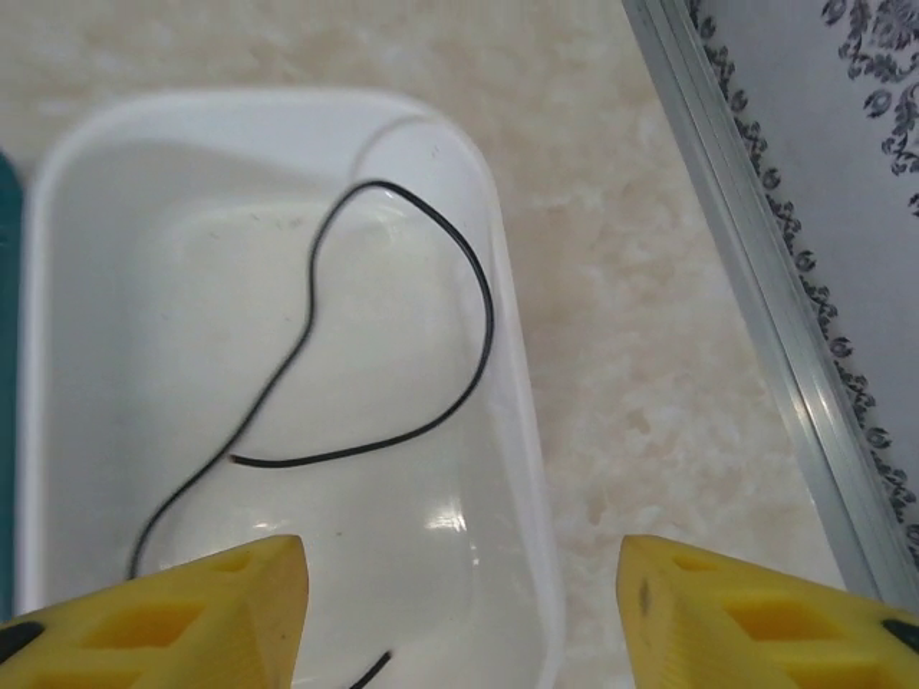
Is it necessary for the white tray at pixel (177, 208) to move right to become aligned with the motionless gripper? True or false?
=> true
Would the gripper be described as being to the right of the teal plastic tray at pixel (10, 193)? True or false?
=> true
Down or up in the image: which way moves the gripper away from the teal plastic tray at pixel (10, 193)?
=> down
